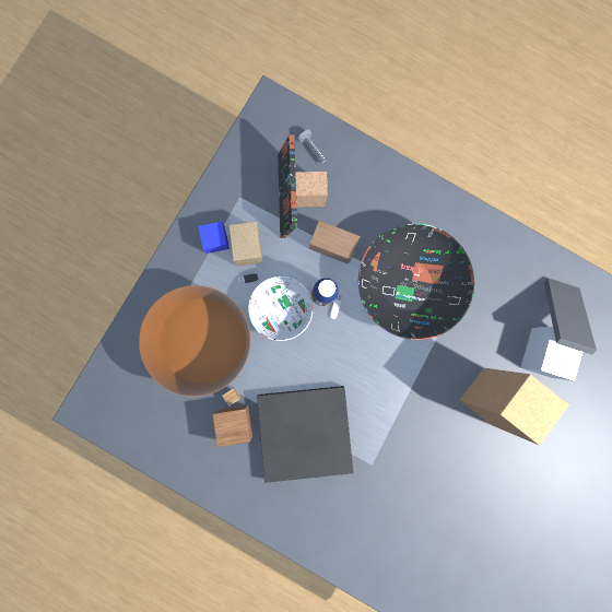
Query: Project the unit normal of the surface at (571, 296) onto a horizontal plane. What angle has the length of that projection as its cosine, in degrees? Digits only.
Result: 49
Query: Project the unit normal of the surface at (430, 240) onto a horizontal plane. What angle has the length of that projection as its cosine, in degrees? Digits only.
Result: 37
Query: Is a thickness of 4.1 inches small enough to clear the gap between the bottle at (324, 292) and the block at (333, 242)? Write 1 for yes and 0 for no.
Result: 0
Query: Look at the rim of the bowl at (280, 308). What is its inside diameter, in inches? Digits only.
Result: 4.6
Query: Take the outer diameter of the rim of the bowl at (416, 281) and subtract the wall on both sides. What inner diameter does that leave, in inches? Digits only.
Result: 8.3
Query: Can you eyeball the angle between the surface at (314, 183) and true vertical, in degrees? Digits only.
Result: 90
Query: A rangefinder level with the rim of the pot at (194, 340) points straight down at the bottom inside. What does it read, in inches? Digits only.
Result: 3.3
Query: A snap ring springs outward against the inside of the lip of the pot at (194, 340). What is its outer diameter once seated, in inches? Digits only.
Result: 7.7
